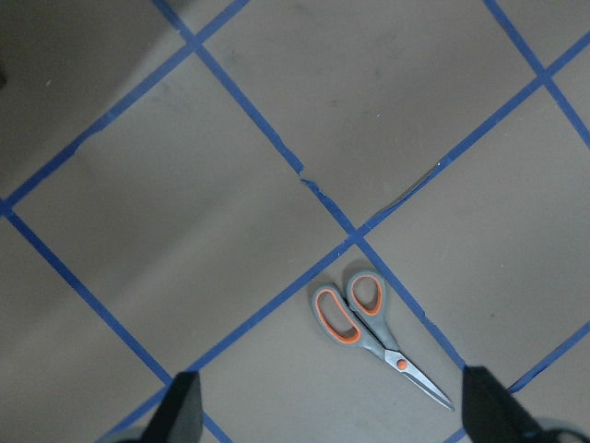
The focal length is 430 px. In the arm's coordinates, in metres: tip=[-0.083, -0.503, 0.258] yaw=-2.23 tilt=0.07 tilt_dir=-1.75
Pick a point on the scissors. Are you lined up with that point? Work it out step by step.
Scissors: pixel (371, 334)
Going straight down, the gripper lands at: (294, 262)
Offset right in the picture ≈ 0.077 m
Offset up in the picture ≈ -0.075 m
Picture right, in the arm's axes = (cos(yaw), sin(yaw)) = (cos(-2.23), sin(-2.23)) = (-0.612, -0.790)
Picture up, in the arm's axes = (-sin(yaw), cos(yaw)) = (0.790, -0.612)
Move = offset right × picture right + offset up × picture up = 0.077 × (-0.612, -0.790) + (-0.075) × (0.790, -0.612) = (-0.106, -0.015) m
Target = tip + move = (-0.083, -0.503) + (-0.106, -0.015) = (-0.189, -0.518) m
Length of the move = √((-0.106)² + (-0.015)²) = 0.107 m
Lined up (within 0.02 m)? 0.107 ≥ 0.02, so no
